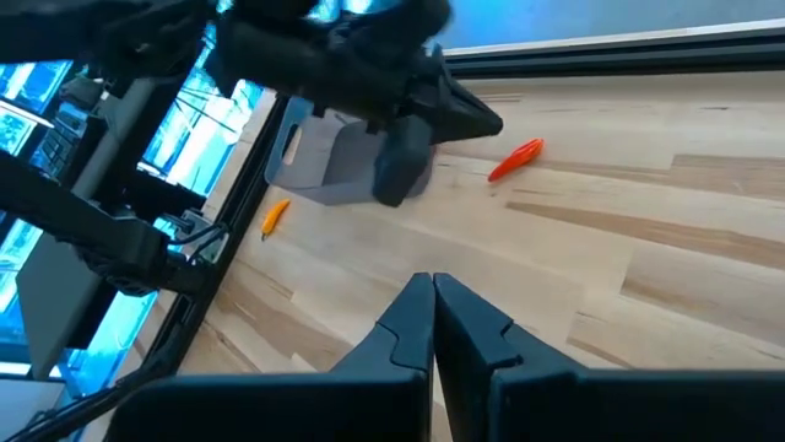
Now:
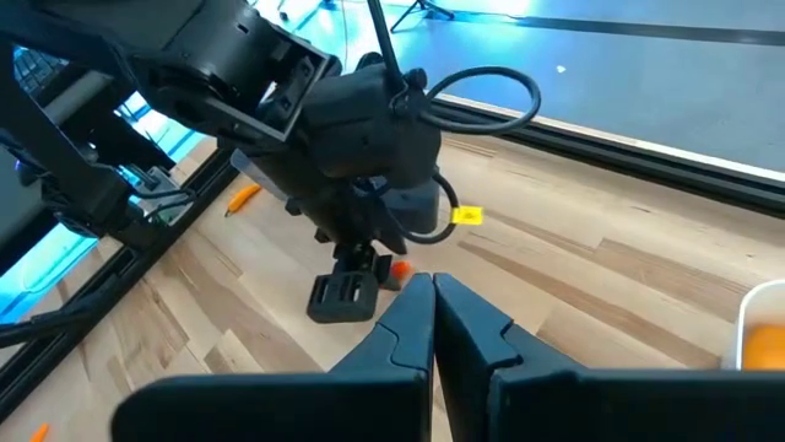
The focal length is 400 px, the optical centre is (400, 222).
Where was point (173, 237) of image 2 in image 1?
[220, 273]
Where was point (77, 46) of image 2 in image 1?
moved
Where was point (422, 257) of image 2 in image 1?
[468, 230]
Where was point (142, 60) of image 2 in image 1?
moved
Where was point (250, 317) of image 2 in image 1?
[311, 336]
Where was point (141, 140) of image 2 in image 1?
[170, 188]
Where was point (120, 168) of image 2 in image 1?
[157, 221]
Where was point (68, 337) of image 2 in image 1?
hidden
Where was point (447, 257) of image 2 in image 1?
[496, 223]
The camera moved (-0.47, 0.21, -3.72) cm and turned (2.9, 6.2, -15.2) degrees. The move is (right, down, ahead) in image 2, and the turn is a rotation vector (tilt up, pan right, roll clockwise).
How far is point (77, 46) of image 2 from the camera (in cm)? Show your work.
In image 1: it moved, so can't triangulate
Depth ≈ 22.9 cm
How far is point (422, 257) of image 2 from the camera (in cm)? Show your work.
In image 1: (468, 230)
Lens distortion: small
With the camera's turn undone = (468, 230) rotated by (-2.9, -6.2, 15.2) degrees = (418, 262)
Disparity in y = 262 - 257 = 5 px, too small to triangulate
Depth ≈ 41.9 cm
